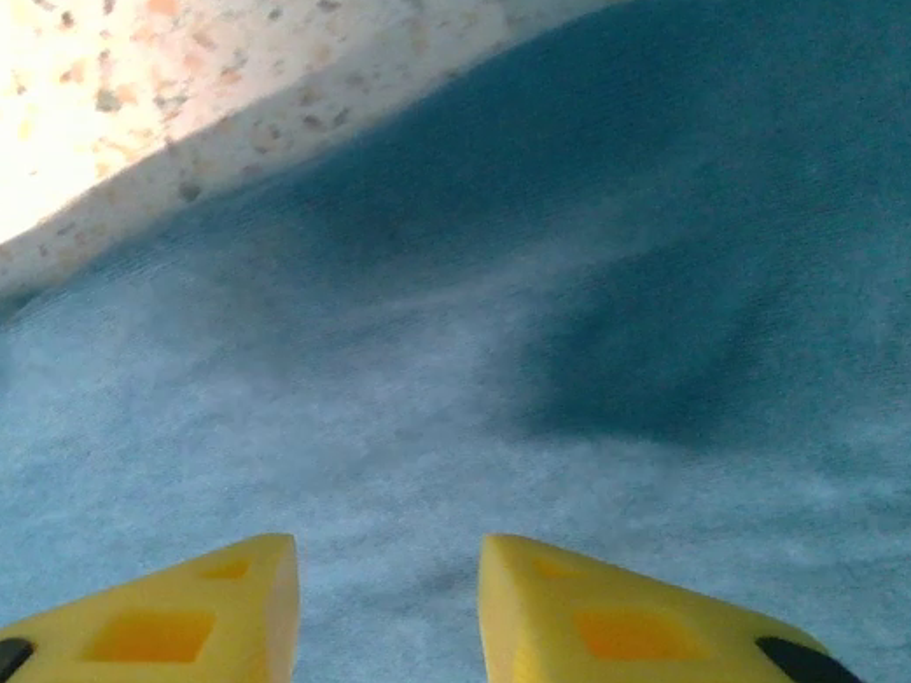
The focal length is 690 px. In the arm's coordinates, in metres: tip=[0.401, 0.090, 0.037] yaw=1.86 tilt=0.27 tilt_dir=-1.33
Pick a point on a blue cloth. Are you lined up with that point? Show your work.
Blue cloth: pixel (602, 306)
Going straight down, the gripper lands at: (425, 458)
Gap right in the image ≈ 0.024 m
Gap up in the image ≈ 0.031 m
Image right, in the arm's axes = (cos(yaw), sin(yaw)) = (cos(1.86), sin(1.86)) = (-0.285, 0.958)
Image up, in the arm's axes = (-sin(yaw), cos(yaw)) = (-0.958, -0.285)
Move = gap right * image right + gap up * image up = 0.024 * (-0.285, 0.958) + 0.031 * (-0.958, -0.285) = (-0.037, 0.014) m
Target = tip + move = (0.401, 0.090) + (-0.037, 0.014) = (0.364, 0.104) m
Length of the move = sqrt((-0.037)^2 + 0.014^2) = 0.040 m
Lined up (within 0.02 m)? 0.040 >= 0.02, so no
